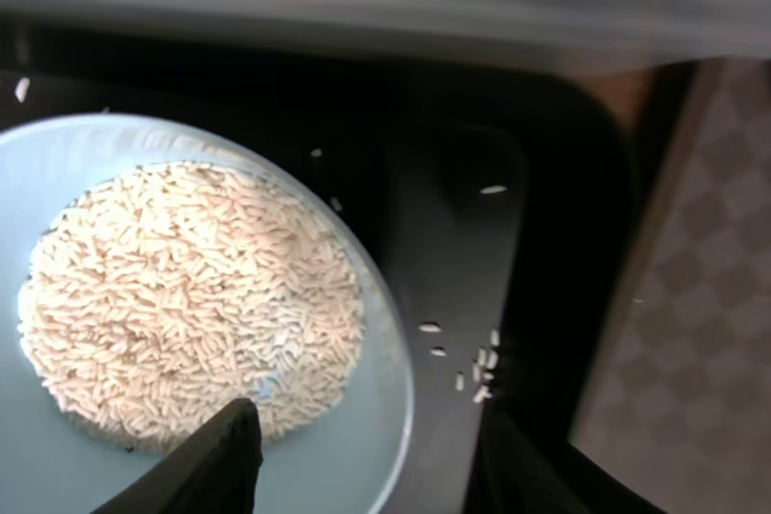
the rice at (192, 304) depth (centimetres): 13
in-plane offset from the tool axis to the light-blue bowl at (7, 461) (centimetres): left by 10 / down by 3
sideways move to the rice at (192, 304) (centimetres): left by 5
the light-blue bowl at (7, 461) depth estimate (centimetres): 12
